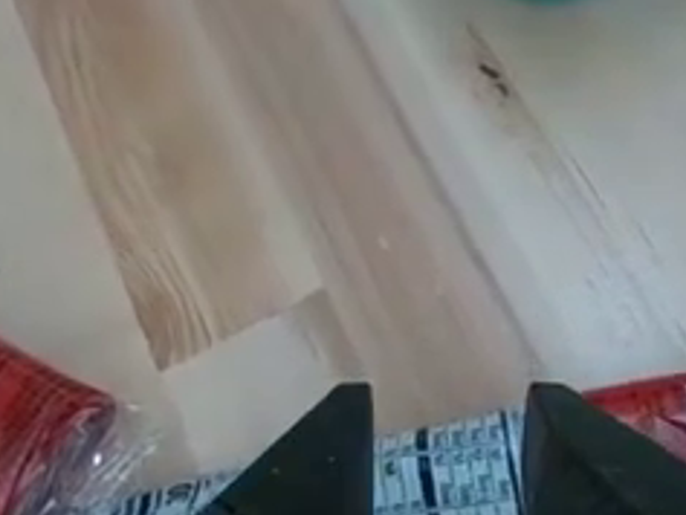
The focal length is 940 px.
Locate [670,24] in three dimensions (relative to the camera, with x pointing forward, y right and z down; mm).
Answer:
(221, 77, -55)

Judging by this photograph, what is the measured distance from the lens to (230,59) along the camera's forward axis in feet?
0.801

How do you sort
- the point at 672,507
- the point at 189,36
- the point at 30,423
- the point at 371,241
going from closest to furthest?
the point at 672,507 < the point at 30,423 < the point at 371,241 < the point at 189,36

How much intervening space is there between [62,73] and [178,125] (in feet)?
0.126

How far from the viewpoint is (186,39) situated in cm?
24.9

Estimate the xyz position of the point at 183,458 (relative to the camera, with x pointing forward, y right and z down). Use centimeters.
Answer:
(21.2, -3.6, 4.5)

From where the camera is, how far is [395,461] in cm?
18.7

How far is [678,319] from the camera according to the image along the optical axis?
198mm

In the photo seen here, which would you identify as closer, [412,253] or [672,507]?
[672,507]

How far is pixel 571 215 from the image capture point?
0.694ft

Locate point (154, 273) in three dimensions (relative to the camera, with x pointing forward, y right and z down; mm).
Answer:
(228, -45, 4)

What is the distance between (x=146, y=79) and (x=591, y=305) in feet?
0.417

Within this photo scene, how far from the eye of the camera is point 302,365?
0.699 feet

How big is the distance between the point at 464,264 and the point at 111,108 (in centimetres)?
10.2

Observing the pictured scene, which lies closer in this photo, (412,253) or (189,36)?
(412,253)

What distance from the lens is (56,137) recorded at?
24.7cm

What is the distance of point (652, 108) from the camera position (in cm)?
21.6

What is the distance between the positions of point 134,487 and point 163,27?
0.392ft

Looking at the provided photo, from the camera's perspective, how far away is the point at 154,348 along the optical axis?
0.728ft

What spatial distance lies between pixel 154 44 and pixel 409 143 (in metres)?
0.076

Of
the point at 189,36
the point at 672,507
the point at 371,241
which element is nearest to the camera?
the point at 672,507

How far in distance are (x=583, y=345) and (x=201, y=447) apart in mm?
87
